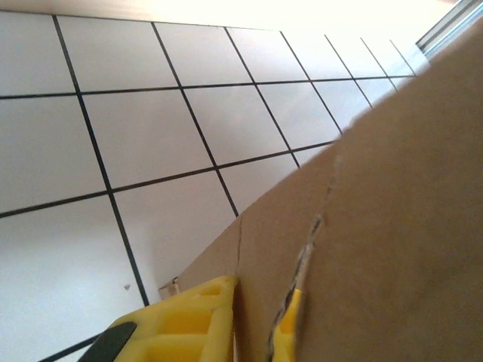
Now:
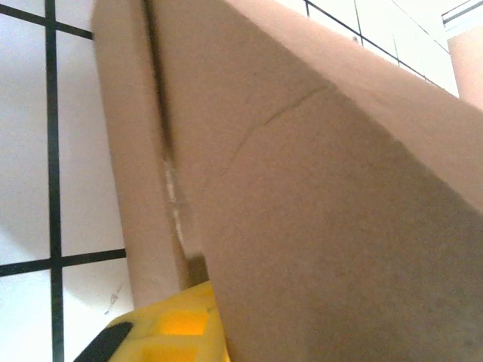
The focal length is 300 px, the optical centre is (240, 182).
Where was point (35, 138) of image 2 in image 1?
out of view
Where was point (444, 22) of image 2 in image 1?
[421, 48]
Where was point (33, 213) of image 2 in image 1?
out of view
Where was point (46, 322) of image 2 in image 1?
out of view
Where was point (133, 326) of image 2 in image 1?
on the gripper
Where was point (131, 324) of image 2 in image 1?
on the gripper
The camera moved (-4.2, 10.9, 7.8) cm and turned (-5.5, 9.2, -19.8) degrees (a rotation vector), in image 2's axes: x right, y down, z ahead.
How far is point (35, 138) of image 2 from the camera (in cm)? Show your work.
In image 1: out of view, so can't triangulate
Depth by eye ≈ 11.6 cm
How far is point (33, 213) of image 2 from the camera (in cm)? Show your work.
In image 1: out of view, so can't triangulate
Depth by eye ≈ 11.1 cm
